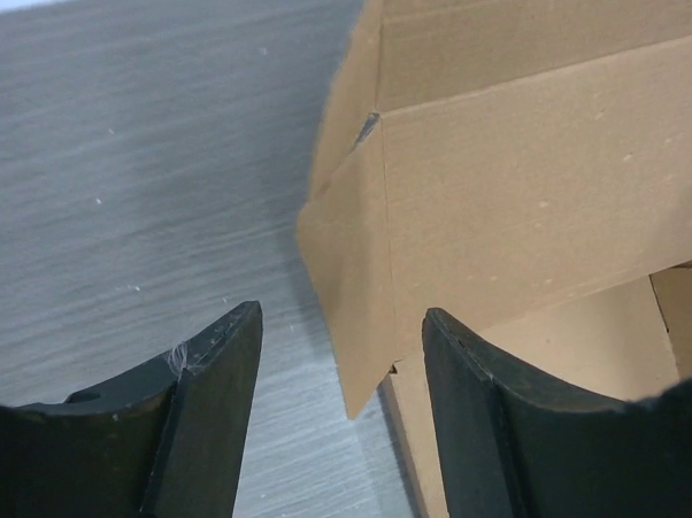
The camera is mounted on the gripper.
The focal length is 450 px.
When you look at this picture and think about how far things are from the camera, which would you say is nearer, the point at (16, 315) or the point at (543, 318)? the point at (16, 315)
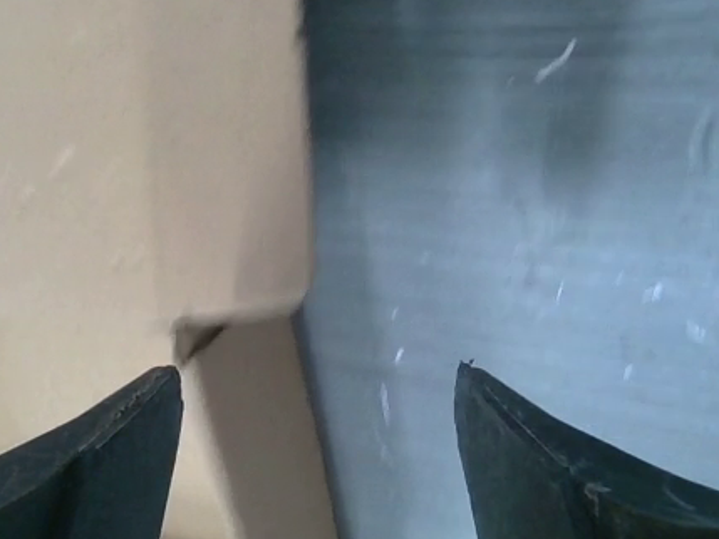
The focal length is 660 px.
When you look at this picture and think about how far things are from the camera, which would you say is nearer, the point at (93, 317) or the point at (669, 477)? the point at (669, 477)
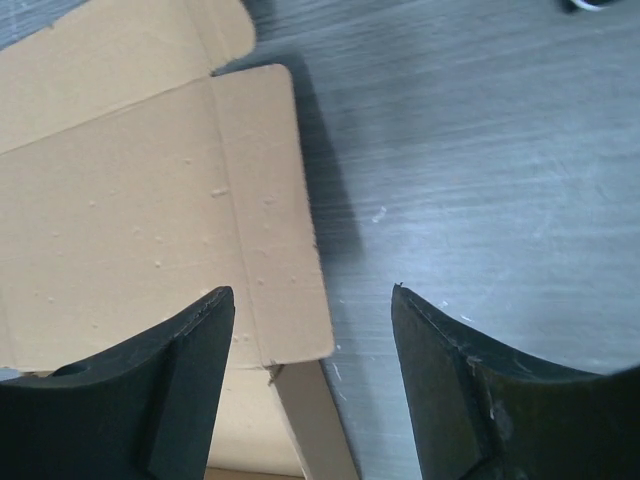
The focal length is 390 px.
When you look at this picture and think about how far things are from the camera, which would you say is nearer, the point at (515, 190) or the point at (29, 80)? the point at (515, 190)
